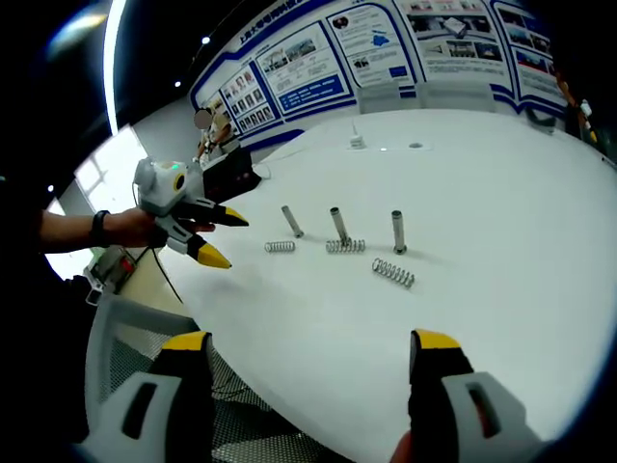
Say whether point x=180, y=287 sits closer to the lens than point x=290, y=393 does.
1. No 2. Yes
1
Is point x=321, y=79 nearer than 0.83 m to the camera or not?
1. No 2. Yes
1
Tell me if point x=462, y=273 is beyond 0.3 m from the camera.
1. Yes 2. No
2
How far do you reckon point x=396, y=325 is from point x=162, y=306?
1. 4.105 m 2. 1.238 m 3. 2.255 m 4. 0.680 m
3
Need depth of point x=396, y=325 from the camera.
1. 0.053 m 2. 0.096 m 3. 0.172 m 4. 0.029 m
3
